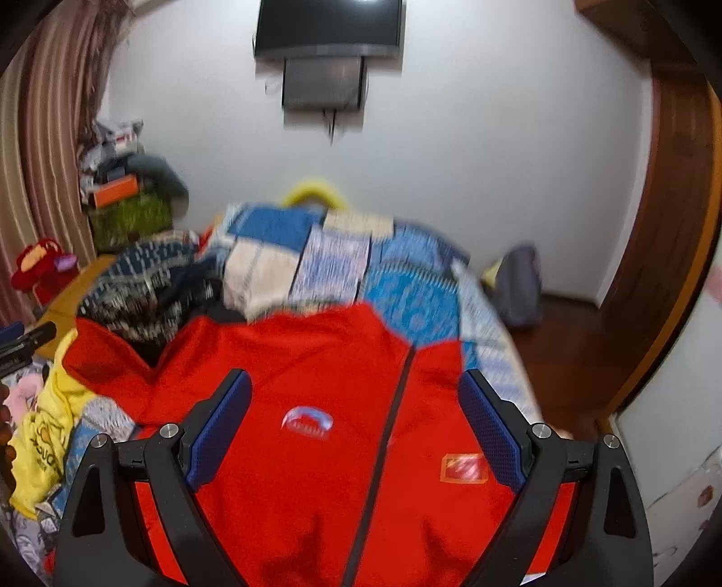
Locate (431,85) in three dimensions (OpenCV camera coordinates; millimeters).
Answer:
(382, -1035, 1018)

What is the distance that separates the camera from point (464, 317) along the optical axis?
572mm

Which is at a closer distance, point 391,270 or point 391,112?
point 391,270

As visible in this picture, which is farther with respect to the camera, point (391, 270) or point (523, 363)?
point (523, 363)

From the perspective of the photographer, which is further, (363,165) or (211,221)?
(211,221)

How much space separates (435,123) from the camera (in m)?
1.13

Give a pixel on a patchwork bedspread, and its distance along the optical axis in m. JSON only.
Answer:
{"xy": [334, 262], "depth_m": 0.680}

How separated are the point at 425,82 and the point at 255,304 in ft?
4.23

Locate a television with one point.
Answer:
[329,27]

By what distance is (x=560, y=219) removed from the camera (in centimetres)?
128.7

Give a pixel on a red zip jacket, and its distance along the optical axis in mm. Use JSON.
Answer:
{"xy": [325, 384], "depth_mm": 354}

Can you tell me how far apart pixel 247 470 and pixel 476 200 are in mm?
1513

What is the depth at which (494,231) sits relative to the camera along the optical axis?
1406 millimetres

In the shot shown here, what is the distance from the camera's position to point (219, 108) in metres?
1.14

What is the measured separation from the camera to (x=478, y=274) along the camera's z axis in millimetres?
1572

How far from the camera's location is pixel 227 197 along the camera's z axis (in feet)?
4.75

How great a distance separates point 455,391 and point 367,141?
1.26 m

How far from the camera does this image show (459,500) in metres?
0.23

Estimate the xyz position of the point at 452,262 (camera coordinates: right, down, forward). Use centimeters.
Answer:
(27.0, -9.8, 71.2)

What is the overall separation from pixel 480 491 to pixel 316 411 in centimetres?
22.4
